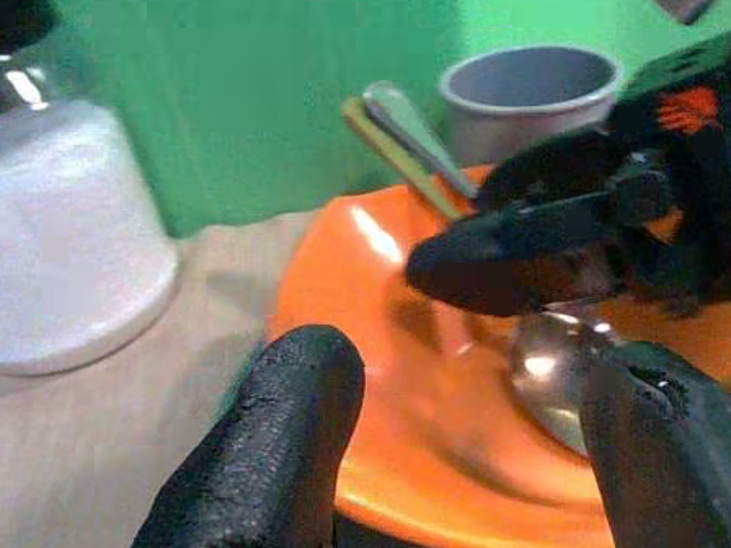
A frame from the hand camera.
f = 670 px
Query: how far away is the spot at 384,0 from the spot at 426,220
Give it in cm. Round it.
Result: 15 cm.
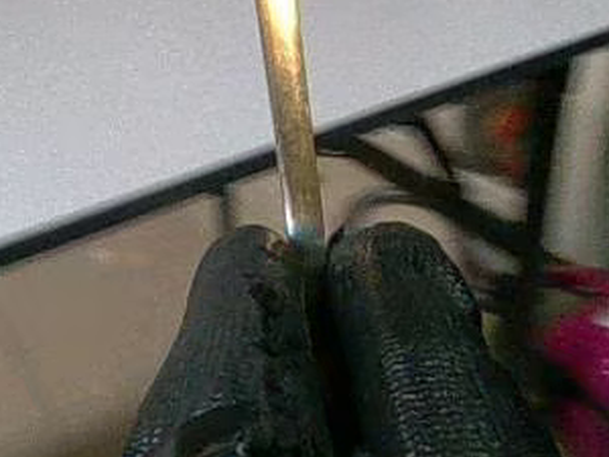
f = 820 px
Query: how far away is the spot at 425,244 from the spot at 407,328
Give it in cm. Round it.
Result: 2 cm.
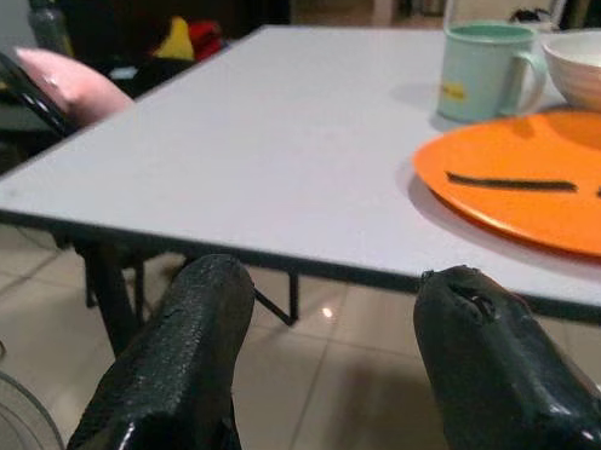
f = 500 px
Query: how far away is the spot at 480,293 from the spot at 178,385
Give it in cm. Round it.
Result: 5 cm.
